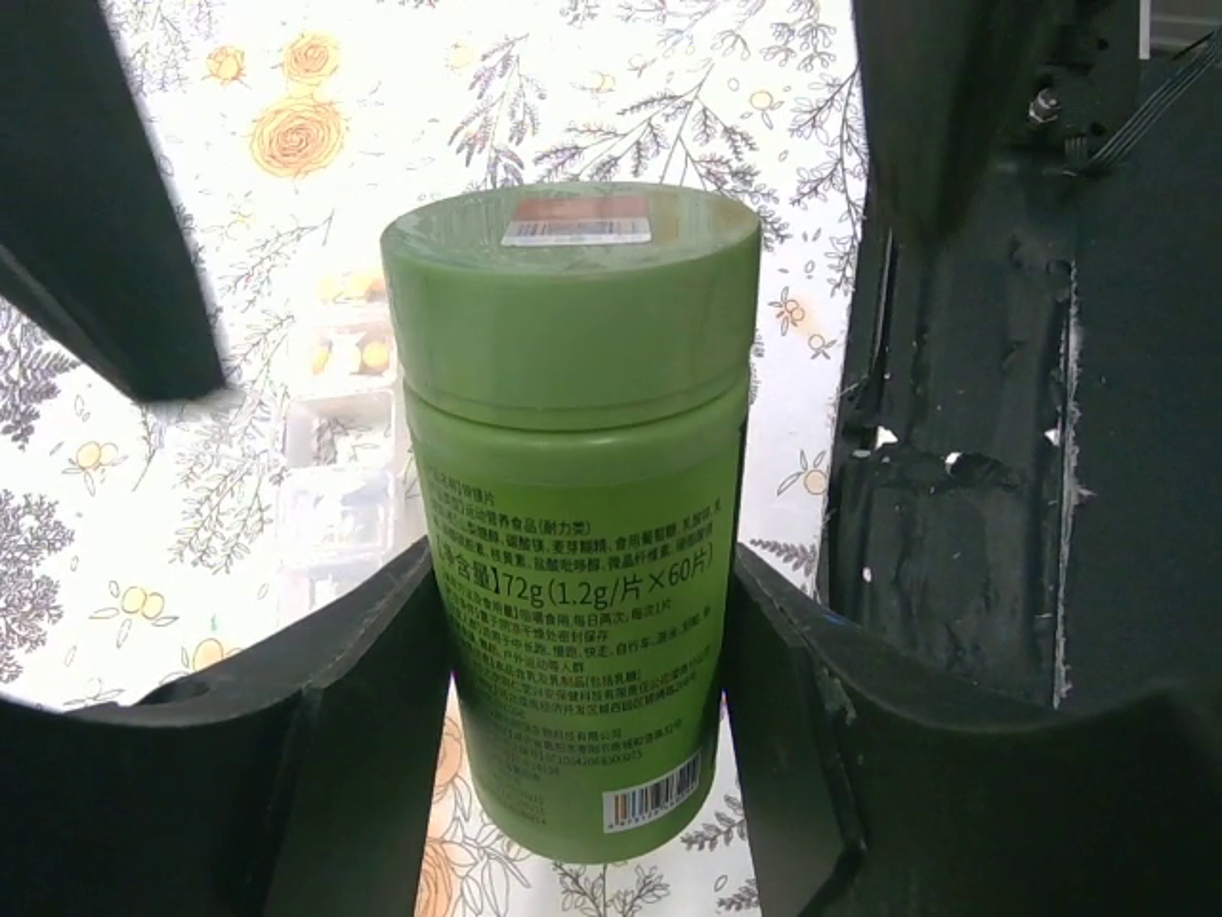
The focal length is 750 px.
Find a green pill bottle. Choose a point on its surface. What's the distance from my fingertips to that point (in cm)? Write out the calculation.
Where the fingertips would meet: pixel (589, 556), depth: about 14.9 cm
Green pill bottle: pixel (575, 319), depth: about 8.0 cm
Ahead = object depth - fingertip depth = 8.0 - 14.9 = -6.9 cm
Right of the fingertips: about -0.1 cm
Down from the fingertips: about -3.3 cm
Straight-line distance = sqrt(ahead^2 + right^2 + down^2) = sqrt((-6.9)^2 + (-0.1)^2 + (-3.3)^2) = 7.6 cm
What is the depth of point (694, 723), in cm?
12.1
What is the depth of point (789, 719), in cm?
9.2
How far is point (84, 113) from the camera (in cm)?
7.1
